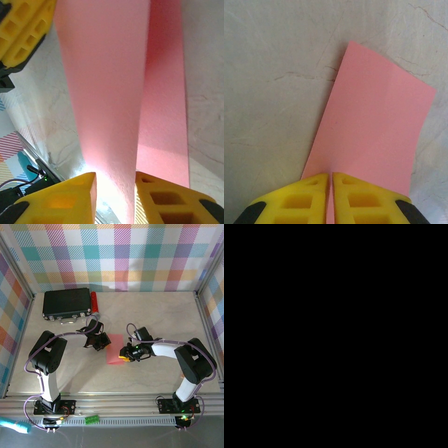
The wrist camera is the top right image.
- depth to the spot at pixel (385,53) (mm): 90
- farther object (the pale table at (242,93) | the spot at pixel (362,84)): spot at pixel (362,84)
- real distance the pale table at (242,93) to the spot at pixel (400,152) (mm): 112
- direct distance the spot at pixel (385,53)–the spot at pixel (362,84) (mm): 21
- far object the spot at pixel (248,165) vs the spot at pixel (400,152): spot at pixel (400,152)
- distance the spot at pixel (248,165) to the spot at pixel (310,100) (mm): 33
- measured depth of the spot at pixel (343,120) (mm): 85
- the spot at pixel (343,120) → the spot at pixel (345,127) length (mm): 4
